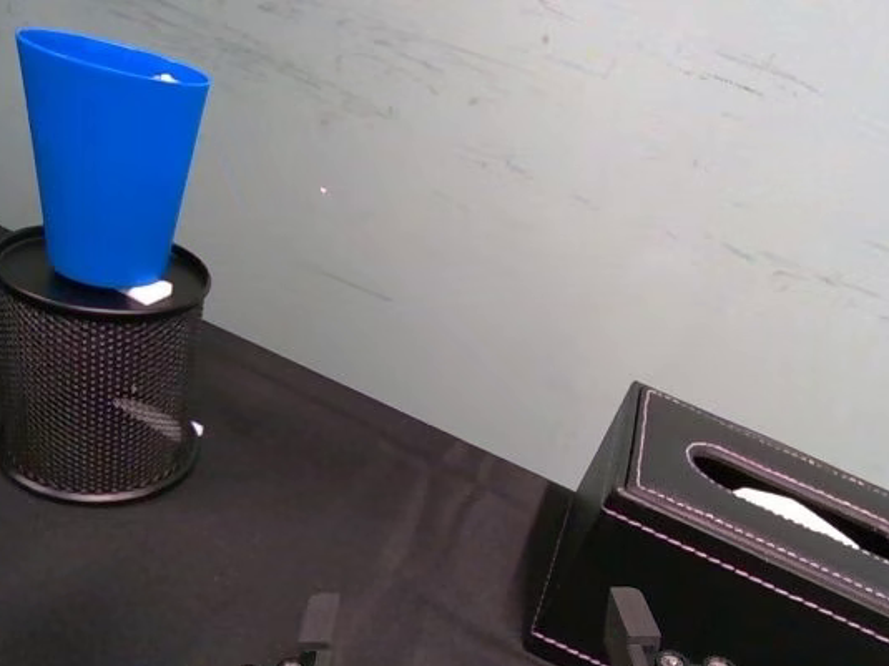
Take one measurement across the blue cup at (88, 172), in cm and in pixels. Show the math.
Physical span ≈ 9.4 cm
Edges: (66, 278), (116, 44)
Span in the image = √((116 - 66)² + (278 - 44)²) = 239 px
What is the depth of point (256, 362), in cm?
43.9
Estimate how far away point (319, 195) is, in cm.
72.2
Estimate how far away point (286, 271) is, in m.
0.773
